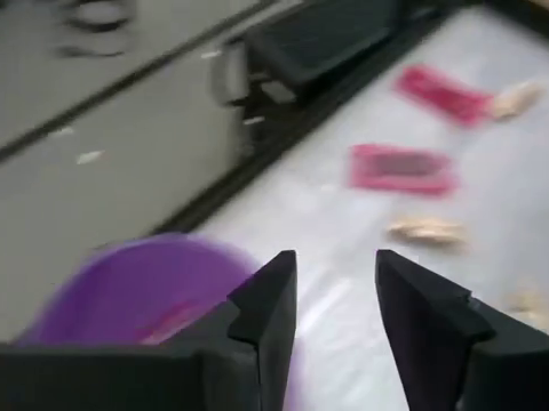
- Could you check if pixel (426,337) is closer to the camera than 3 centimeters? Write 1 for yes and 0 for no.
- 0
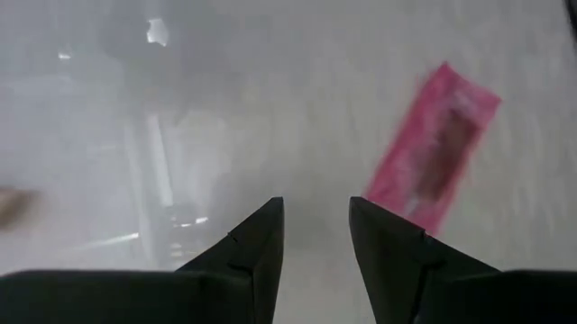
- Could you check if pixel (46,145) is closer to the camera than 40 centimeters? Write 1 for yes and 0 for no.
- 1
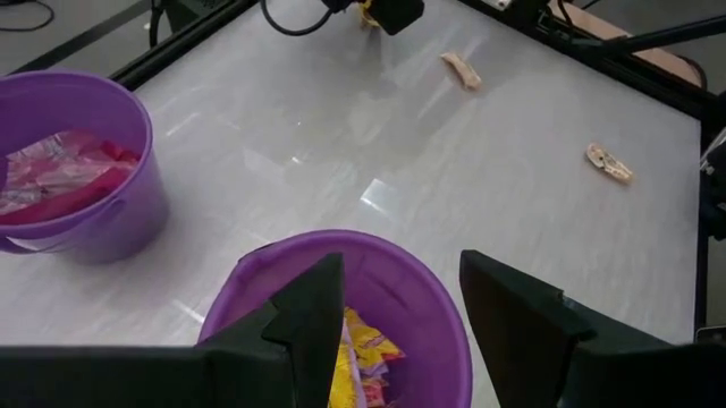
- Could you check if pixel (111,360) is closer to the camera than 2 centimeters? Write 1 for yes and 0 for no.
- 0
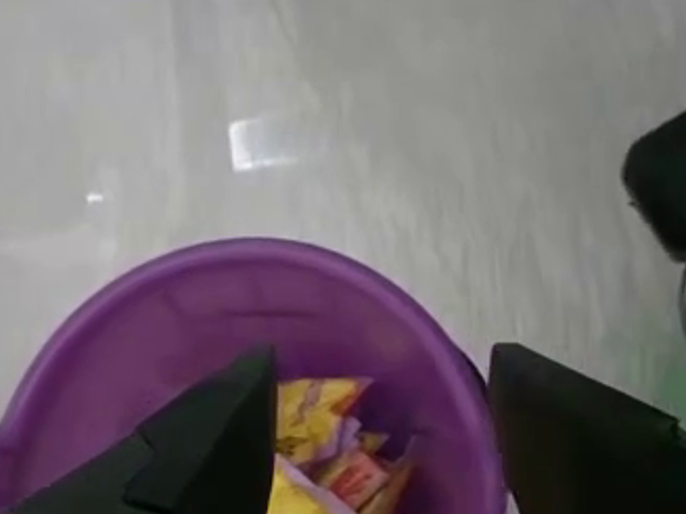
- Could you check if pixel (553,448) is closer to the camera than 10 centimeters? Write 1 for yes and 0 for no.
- 1
